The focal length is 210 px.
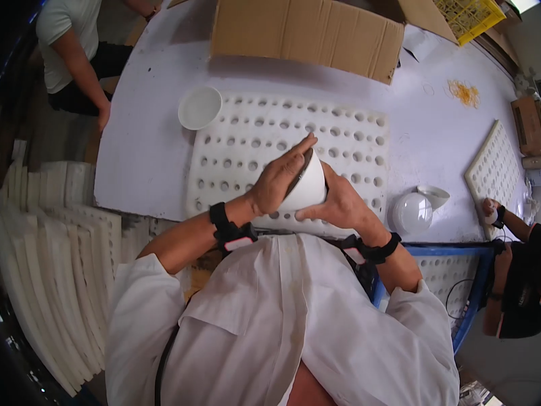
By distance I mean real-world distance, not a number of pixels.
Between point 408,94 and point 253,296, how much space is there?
76.6 cm

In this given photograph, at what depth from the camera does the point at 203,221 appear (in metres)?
0.30

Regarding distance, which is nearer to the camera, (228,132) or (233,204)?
(233,204)

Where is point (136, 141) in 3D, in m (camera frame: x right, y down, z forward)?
(-0.451, -0.199, 0.569)

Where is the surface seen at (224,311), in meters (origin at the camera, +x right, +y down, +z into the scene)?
(-0.053, 0.116, 0.200)

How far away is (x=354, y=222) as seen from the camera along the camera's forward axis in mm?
299

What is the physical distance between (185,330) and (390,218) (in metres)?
0.60

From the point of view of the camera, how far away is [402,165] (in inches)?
21.76

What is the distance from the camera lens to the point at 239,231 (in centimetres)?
35.0

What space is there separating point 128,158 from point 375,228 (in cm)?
73.0

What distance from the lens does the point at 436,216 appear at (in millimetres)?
546

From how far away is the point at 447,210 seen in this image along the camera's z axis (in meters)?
0.55

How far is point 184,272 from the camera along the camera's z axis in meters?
1.18

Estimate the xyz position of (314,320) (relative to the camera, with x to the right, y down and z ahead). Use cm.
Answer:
(4.4, 12.7, 19.4)

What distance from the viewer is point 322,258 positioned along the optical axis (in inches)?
13.04

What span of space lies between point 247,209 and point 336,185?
0.14 m

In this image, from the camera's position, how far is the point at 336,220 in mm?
308

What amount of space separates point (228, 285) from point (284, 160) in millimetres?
193

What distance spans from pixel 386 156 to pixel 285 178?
0.41 metres
